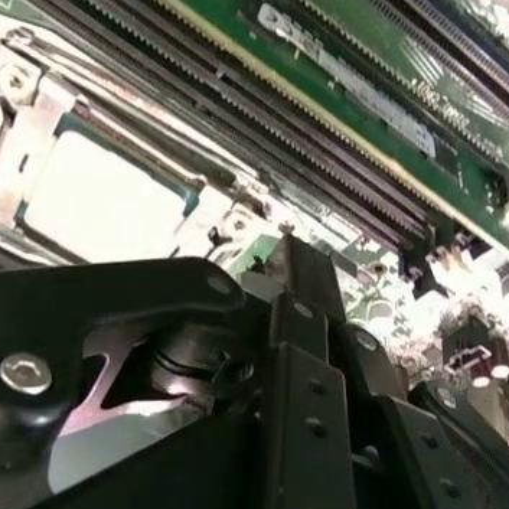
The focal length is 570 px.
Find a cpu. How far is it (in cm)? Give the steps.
Position in the image: (103, 198)
Edges: (42, 172), (171, 248)
Size in the image = √((171 - 42)² + (248 - 172)²) = 150 px
Real size ≈ 4.3 cm
Distance = focal length × real size / size in the image = 570 × 4.3 / 150 = 16.3 cm
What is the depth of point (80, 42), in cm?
13.9
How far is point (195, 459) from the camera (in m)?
0.076
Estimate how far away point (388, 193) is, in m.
0.152
